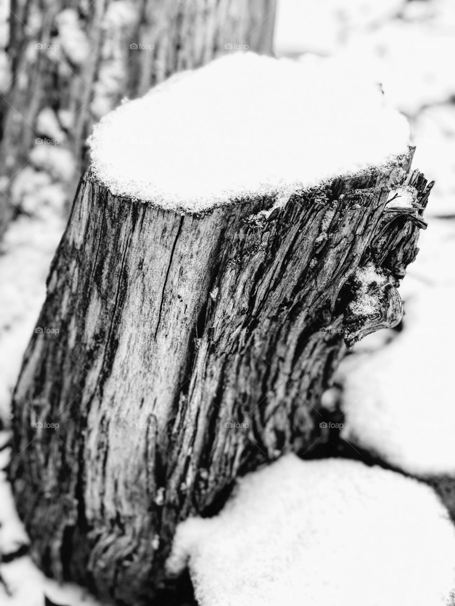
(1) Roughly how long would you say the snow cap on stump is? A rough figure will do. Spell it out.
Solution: nineteen centimetres
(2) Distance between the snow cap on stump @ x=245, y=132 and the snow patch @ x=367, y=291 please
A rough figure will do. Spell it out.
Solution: thirteen centimetres
